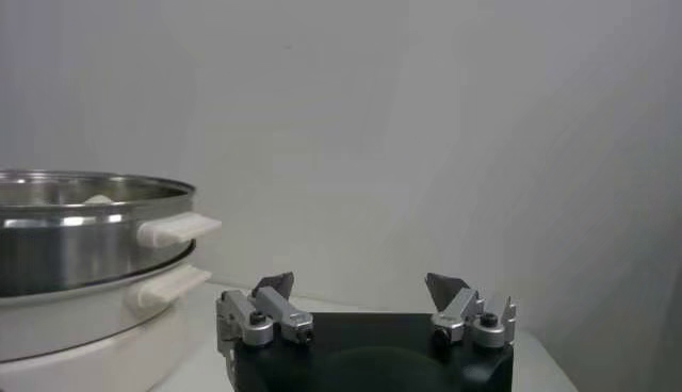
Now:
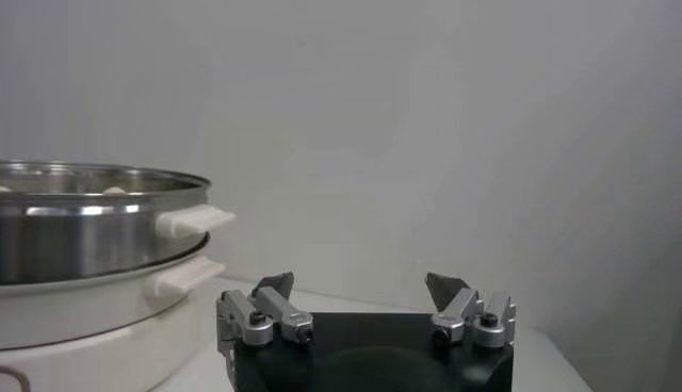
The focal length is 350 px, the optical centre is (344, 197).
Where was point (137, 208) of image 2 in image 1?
[120, 217]
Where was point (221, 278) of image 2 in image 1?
[210, 283]
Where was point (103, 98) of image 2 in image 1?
[89, 104]
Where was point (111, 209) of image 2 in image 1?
[92, 219]
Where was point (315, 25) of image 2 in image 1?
[301, 29]
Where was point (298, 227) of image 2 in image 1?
[287, 231]
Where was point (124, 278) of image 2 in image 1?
[106, 288]
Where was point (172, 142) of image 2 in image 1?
[159, 147]
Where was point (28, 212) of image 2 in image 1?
[5, 224]
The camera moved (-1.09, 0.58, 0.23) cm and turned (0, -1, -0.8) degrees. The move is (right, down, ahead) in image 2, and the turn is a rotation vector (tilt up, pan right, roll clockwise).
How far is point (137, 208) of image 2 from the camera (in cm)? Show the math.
In image 1: (120, 217)
Lens distortion: small
With the camera's turn undone = (120, 217) rotated by (0, 1, 0.8) degrees = (128, 214)
Disparity in x = 128 - 137 = -9 px, too small to triangulate
Depth by eye: about 32.0 cm
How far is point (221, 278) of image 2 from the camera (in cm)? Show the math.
In image 1: (210, 283)
Lens distortion: small
With the camera's turn undone = (210, 283) rotated by (0, 1, 0.8) degrees = (216, 281)
Disparity in x = 216 - 221 = -5 px, too small to triangulate
Depth by eye: about 70.4 cm
